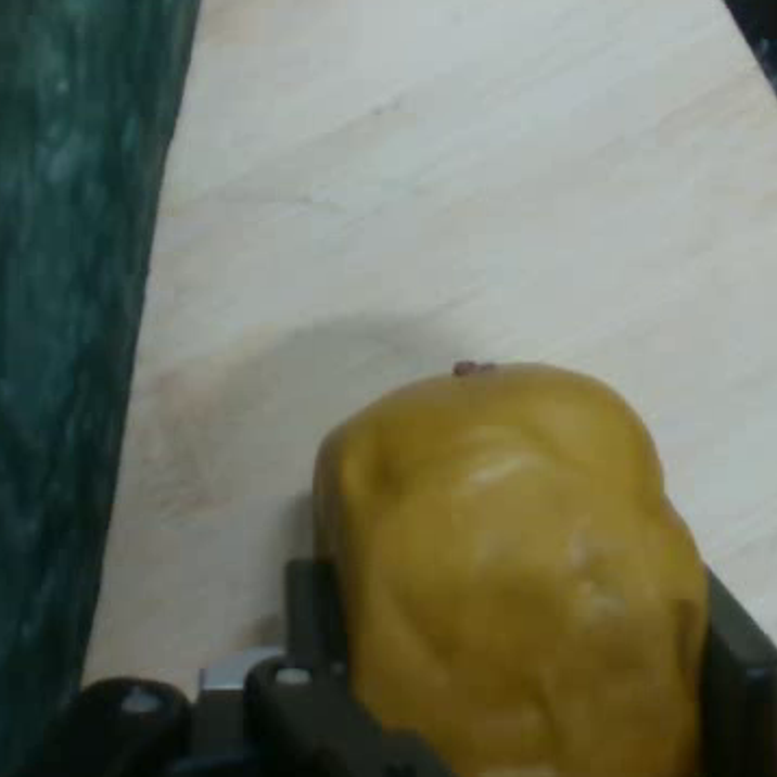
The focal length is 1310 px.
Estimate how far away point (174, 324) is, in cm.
22.0
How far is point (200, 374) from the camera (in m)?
0.220
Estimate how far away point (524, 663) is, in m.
0.150
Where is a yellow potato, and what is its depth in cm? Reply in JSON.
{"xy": [521, 608], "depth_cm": 15.1}
